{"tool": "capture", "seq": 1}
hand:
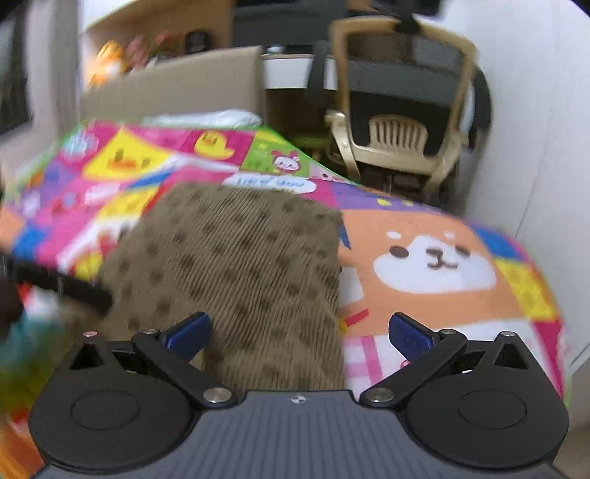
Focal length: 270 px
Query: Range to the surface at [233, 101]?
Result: 112.8 cm
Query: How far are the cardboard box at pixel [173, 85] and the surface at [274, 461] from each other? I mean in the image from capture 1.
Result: 148.0 cm
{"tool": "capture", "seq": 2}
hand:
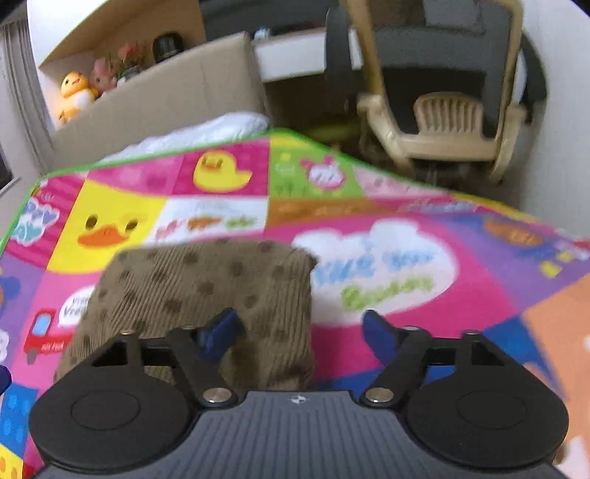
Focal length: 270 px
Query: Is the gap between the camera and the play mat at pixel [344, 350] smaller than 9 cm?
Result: nope
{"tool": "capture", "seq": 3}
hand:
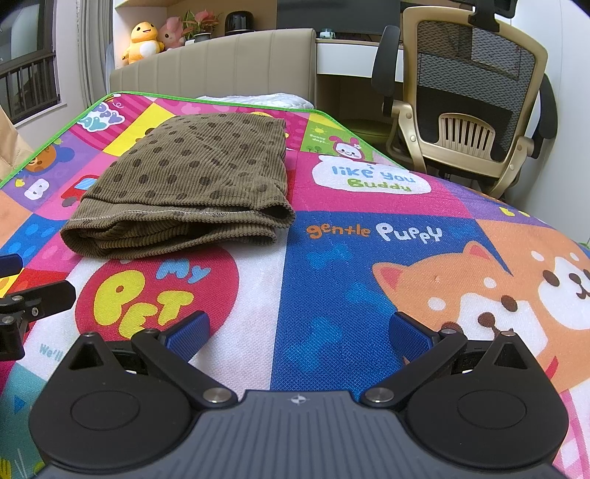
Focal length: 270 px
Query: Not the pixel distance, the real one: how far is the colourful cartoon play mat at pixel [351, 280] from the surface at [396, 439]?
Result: 14.5 cm
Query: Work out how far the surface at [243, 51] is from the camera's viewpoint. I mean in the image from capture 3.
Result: 100.6 cm
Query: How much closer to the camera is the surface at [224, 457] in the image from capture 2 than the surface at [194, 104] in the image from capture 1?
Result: 109.7 cm
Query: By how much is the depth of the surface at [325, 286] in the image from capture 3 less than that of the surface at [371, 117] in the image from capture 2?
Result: 47.1 cm
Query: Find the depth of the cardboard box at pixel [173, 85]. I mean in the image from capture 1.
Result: 108.3 cm
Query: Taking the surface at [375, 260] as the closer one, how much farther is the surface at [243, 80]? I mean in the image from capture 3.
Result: 88.6 cm
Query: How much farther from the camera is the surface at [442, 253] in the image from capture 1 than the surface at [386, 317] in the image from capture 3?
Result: 9.9 cm
